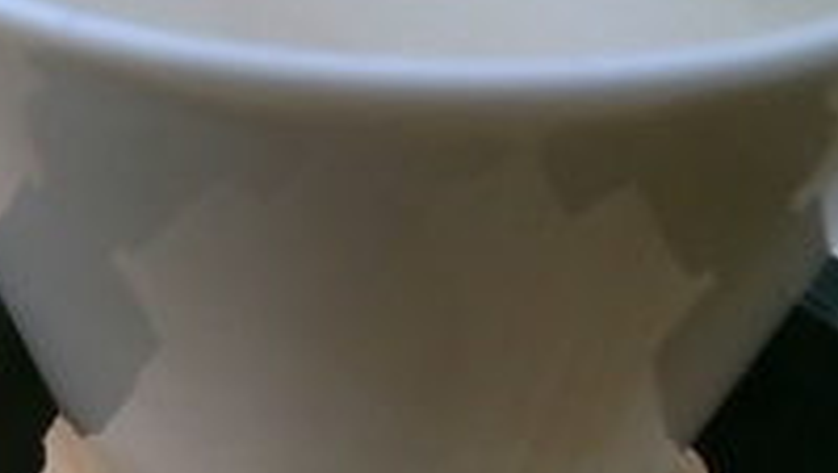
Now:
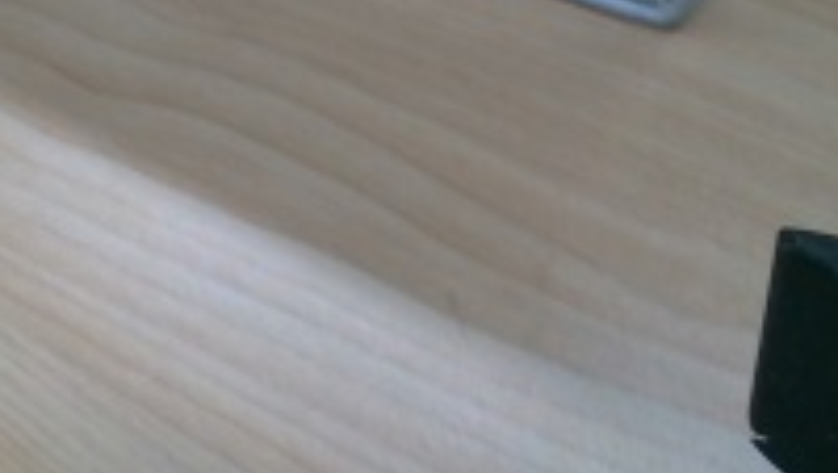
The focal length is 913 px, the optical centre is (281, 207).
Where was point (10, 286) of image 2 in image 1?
out of view
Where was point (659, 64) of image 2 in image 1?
out of view
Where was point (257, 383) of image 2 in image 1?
out of view
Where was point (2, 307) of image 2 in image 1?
out of view
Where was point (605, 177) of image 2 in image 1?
out of view
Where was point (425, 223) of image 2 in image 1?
out of view
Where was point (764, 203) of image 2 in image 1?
out of view
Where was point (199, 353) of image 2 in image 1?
out of view
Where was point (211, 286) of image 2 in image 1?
out of view
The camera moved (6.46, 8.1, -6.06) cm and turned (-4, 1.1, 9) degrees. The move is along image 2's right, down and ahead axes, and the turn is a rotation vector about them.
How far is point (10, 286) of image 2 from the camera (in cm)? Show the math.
Same point in image 1: out of view, so can't triangulate
Depth by eye ≈ 17.9 cm
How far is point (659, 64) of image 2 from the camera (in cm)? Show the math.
Same point in image 1: out of view, so can't triangulate
Depth by eye ≈ 20.3 cm
